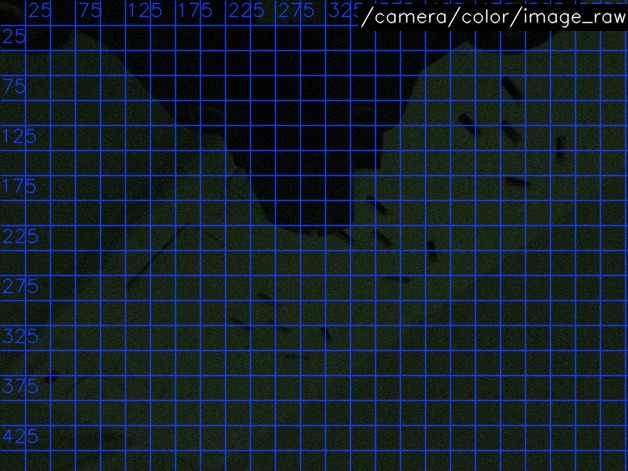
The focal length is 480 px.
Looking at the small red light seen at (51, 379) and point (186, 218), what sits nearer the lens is point (186, 218).
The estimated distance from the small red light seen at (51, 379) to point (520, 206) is 5.8 inches.
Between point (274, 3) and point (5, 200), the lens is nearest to point (274, 3).
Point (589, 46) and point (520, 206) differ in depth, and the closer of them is point (589, 46).
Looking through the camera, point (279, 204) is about 3.6 inches away.
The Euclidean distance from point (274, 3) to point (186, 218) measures 2.2 inches.
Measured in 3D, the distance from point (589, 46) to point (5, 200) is 6.4 inches.
